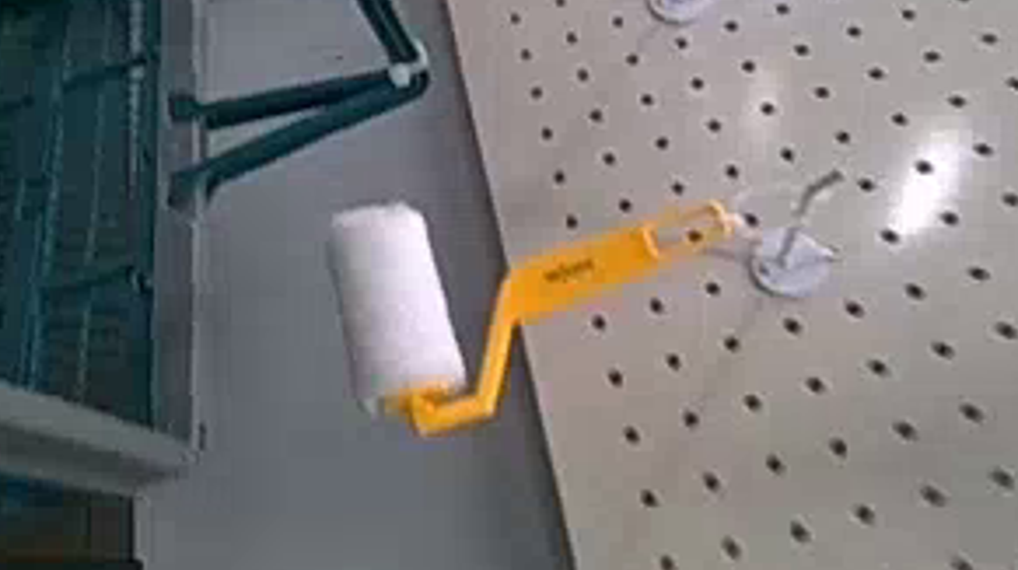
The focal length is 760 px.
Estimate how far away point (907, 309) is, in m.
0.34
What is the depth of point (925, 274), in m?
0.35
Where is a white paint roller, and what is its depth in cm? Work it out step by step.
Position in the image: (393, 298)
Edge pixels: (345, 315), (443, 289)
Size in the image = sqrt((443 - 345)**2 + (315 - 289)**2) = 101 px
Physical size ~ 3.9 cm
Distance from the camera = focal length * physical size / size in the image = 760 * 3.9 / 101 = 29.3 cm
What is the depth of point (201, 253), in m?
0.31
